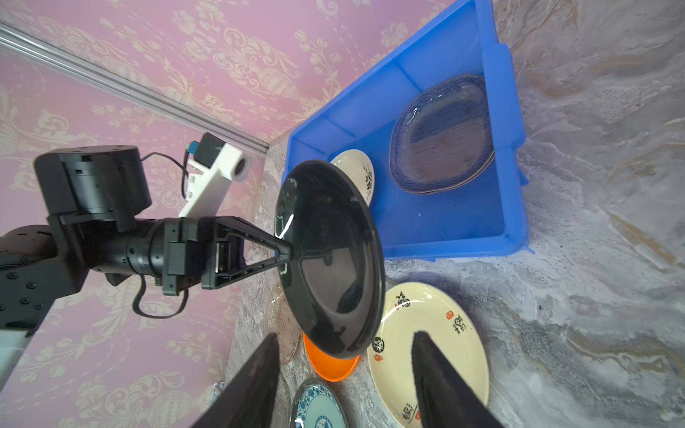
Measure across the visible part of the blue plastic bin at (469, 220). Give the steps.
Physical size ≈ 24.2 cm
Opposite edges: (397, 47), (410, 258)
Size in the image = √((410 − 397)² + (258 − 47)²) = 211 px
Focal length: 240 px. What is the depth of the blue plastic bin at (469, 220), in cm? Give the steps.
Distance = focal length × physical size / size in the image = 240 × 24.2 / 211 = 27.5 cm
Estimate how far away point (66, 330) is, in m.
0.543
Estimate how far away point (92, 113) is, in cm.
60.2
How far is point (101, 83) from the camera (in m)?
0.606
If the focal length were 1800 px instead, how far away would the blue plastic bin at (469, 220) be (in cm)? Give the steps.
Distance = focal length × physical size / size in the image = 1800 × 24.2 / 211 = 206.4 cm
